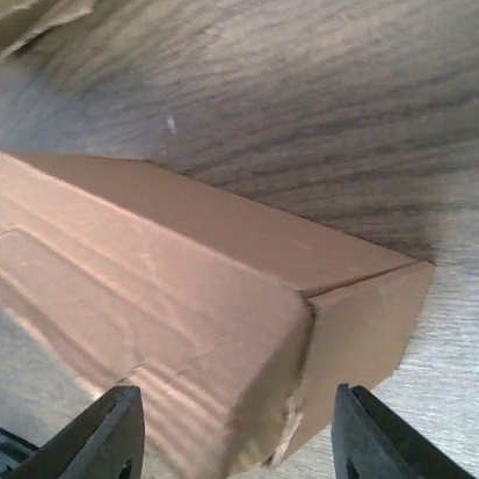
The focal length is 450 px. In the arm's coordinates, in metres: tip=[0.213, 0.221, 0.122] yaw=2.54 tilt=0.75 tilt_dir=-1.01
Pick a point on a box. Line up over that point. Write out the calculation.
Box: at (180, 289)
Where the gripper would land: (292, 380)
Gap right in the image ≈ -0.036 m
Gap up in the image ≈ 0.018 m
Image right, in the arm's axes = (cos(yaw), sin(yaw)) = (cos(2.54), sin(2.54)) = (-0.824, 0.566)
Image up, in the arm's axes = (-sin(yaw), cos(yaw)) = (-0.566, -0.824)
Move = gap right * image right + gap up * image up = -0.036 * (-0.824, 0.566) + 0.018 * (-0.566, -0.824) = (0.019, -0.035) m
New position = tip + move = (0.213, 0.221) + (0.019, -0.035) = (0.232, 0.186) m
Distance to move = sqrt(0.019^2 + (-0.035)^2) = 0.040 m
Already lined up (within 0.02 m)? 0.040 >= 0.02, so no
